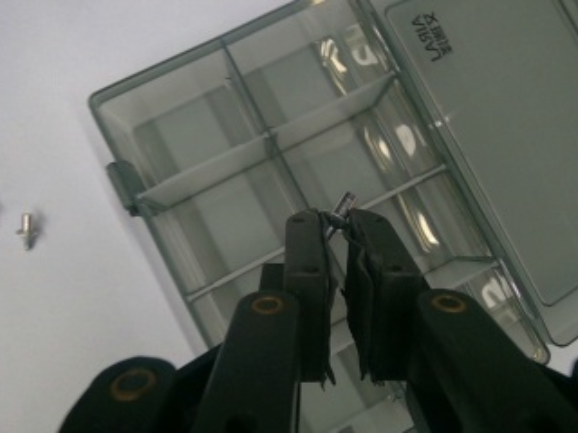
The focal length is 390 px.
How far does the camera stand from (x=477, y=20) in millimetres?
209

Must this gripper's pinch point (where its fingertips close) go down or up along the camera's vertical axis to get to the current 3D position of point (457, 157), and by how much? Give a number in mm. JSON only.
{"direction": "up", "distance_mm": 36}

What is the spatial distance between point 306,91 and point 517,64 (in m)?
0.117

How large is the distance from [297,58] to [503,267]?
14.9cm

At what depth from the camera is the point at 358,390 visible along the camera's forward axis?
0.668ft

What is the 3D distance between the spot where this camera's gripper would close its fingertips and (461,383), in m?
0.067

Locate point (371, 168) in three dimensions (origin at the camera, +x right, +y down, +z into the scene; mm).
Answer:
(45, -26, 212)

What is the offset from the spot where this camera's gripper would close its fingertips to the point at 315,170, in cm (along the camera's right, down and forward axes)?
(0.2, -3.1, 9.9)

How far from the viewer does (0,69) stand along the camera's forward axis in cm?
21.3

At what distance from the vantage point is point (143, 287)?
205 mm

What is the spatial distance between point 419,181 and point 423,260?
0.048 m

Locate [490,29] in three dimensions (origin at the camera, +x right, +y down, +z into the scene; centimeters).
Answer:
(11.0, -10.2, 21.0)

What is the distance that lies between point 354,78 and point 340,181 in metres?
0.058

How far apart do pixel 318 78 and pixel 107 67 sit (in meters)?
0.115

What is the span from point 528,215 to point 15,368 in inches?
10.90

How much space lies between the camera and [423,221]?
0.211 metres

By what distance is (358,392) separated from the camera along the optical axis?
0.668ft

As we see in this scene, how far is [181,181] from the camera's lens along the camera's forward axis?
175 mm

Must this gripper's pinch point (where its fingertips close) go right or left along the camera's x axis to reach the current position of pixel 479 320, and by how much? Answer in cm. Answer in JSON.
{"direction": "right", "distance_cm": 1.6}

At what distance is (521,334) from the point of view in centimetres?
17.7

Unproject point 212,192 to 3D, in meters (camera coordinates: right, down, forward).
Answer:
(-0.040, -0.013, 0.209)

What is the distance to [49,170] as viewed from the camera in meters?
0.210
